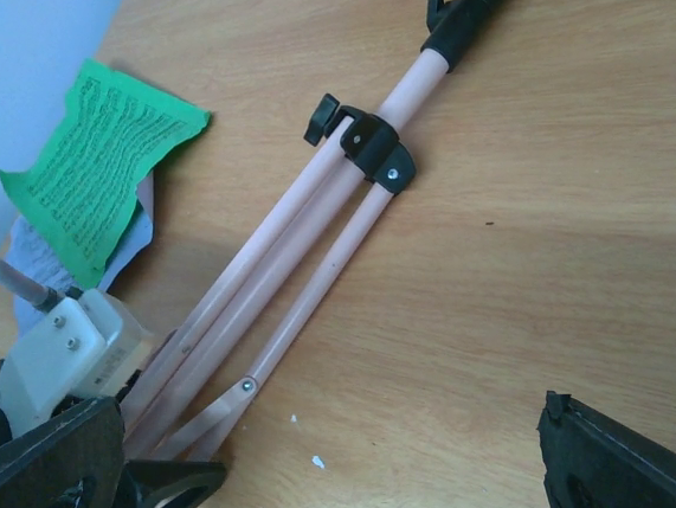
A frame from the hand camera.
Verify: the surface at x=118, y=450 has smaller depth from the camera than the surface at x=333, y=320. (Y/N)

Y

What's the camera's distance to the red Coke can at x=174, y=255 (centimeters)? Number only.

not in this picture

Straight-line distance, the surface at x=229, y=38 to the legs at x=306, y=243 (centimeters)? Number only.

30.4

